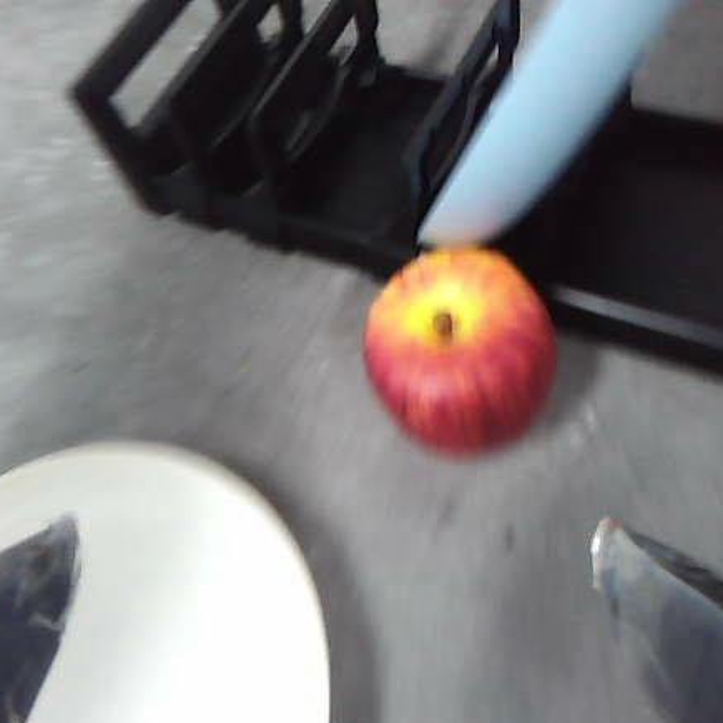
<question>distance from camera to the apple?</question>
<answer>about 0.249 m</answer>
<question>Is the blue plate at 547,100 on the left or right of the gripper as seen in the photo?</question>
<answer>right</answer>
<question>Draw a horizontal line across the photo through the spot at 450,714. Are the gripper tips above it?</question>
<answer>yes</answer>
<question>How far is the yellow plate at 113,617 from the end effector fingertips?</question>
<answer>about 0.197 m</answer>
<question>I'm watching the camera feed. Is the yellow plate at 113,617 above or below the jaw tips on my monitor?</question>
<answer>below</answer>
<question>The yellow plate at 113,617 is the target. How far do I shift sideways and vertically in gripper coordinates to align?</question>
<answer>0.091 m to the left; 0.117 m down</answer>
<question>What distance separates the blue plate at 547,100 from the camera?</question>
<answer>about 0.190 m</answer>
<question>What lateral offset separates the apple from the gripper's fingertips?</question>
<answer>0.039 m to the right</answer>
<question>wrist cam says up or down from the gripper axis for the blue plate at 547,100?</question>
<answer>up</answer>
